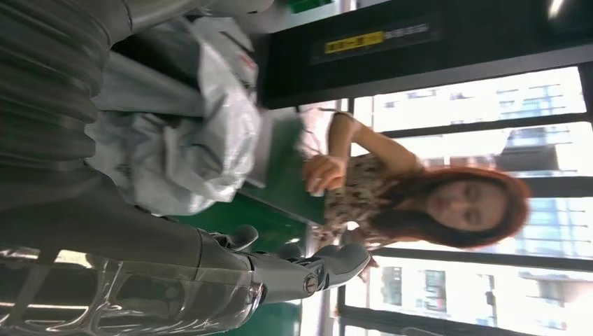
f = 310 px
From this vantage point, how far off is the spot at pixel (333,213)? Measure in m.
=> ~0.95m.
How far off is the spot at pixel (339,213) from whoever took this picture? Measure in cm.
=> ~94cm.
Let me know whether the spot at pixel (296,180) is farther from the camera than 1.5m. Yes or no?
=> No.
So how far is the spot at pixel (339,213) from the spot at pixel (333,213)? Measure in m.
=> ~0.02m.
